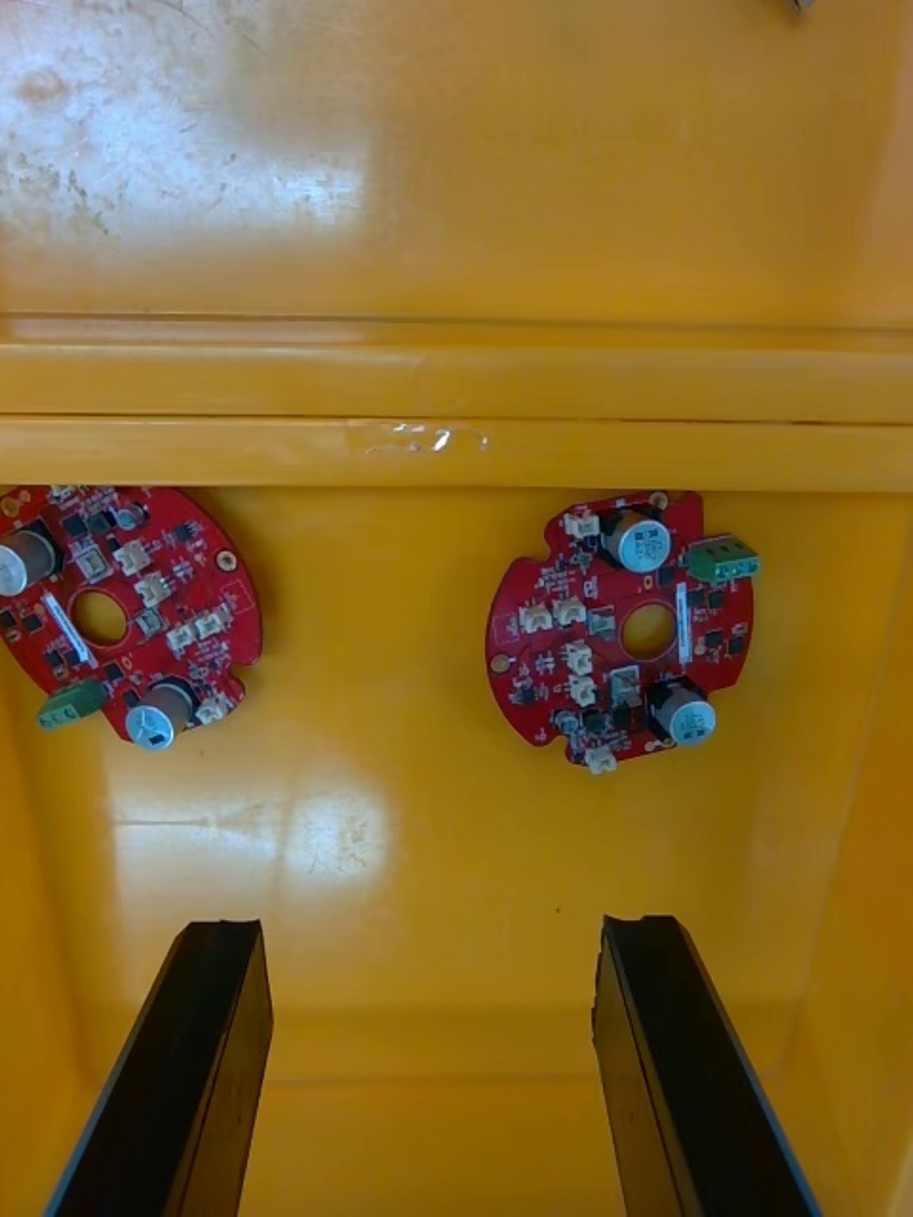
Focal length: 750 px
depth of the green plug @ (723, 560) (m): 0.22
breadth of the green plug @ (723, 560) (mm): 22
